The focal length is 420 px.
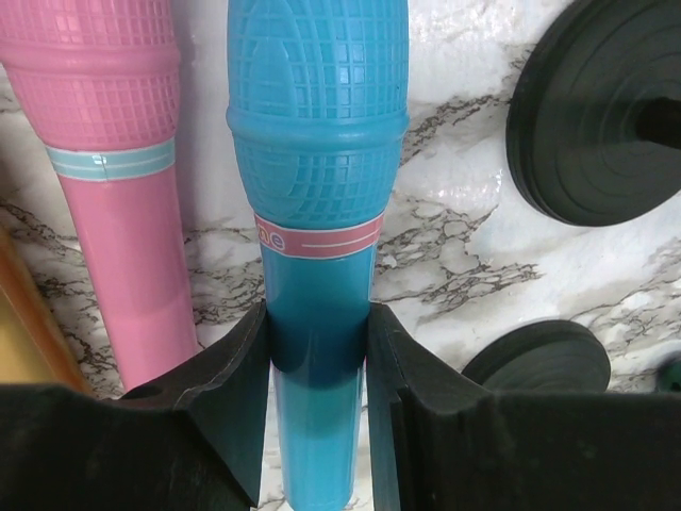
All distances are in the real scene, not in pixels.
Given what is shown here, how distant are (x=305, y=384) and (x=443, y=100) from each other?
0.405 ft

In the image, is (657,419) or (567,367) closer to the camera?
(657,419)

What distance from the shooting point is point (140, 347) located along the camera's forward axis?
158mm

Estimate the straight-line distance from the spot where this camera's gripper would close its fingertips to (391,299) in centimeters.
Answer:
7.4

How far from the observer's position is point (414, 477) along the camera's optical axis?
0.06 m

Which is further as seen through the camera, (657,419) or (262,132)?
(262,132)

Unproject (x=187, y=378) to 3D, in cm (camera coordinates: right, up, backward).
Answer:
(-3.0, -2.3, -8.1)

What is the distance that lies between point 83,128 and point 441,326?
18.9 cm

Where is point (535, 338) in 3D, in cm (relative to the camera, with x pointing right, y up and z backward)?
(11.2, -4.5, -24.2)

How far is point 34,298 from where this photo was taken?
0.15 m

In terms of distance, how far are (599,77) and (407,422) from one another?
0.17 meters

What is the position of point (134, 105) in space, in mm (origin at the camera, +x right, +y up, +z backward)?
(-57, 42, -113)

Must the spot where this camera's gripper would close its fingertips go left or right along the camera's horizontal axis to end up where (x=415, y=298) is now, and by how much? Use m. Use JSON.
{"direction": "right", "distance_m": 0.044}

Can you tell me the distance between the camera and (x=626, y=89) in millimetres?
166

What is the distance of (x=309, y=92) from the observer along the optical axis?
8.4cm

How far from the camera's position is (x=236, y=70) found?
3.50 inches

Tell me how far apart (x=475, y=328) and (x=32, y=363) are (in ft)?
0.69

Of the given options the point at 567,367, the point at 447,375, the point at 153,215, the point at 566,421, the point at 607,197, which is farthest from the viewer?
the point at 567,367

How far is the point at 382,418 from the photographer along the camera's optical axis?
9.3cm

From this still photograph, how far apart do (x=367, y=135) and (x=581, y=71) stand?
0.401 ft

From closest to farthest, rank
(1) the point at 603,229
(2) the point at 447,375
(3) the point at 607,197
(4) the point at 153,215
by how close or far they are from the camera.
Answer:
(2) the point at 447,375
(4) the point at 153,215
(3) the point at 607,197
(1) the point at 603,229

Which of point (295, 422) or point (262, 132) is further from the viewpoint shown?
point (295, 422)

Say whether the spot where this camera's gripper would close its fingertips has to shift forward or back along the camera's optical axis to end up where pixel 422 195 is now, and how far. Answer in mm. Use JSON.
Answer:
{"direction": "forward", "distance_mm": 41}

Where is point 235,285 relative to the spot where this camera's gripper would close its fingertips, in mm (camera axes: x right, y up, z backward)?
(-43, 7, -43)

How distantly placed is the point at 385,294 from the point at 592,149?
0.11m

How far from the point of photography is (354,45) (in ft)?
0.27

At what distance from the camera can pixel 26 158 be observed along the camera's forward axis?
14.7cm
